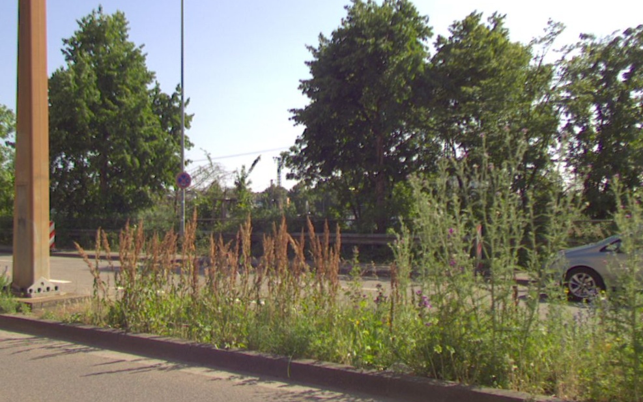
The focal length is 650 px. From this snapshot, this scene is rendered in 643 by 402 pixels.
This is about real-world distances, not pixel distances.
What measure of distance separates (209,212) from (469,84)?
35.2 ft

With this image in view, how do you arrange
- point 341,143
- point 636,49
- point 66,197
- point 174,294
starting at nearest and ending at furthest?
point 174,294
point 636,49
point 341,143
point 66,197

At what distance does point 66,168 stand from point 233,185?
9705 millimetres

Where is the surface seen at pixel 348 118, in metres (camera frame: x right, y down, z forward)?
(0.78, -2.50, 20.61)

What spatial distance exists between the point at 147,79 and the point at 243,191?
7.12 m

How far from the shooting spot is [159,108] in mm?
30805

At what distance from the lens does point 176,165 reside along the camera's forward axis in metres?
27.4

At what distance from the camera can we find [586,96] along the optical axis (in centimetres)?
1840

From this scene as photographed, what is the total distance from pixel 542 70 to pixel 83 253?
1965 cm

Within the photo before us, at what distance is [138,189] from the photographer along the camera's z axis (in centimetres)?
2736

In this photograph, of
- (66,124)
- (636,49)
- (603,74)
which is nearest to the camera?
(636,49)

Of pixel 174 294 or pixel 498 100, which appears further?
pixel 498 100

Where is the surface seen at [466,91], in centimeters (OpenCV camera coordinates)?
(399, -299, 1897)

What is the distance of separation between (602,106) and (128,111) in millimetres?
17770

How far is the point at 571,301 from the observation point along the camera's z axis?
5.49m

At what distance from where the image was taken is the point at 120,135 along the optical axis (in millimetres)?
27003

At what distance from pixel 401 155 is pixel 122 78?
41.9 ft

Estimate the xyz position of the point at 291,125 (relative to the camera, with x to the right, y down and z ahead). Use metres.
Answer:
(-1.07, -2.50, 22.09)

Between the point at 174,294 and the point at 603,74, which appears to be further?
the point at 603,74

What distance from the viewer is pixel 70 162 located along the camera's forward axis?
32.6m

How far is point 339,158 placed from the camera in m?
24.0

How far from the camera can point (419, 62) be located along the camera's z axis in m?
19.8

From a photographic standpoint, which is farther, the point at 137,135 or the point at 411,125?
the point at 137,135
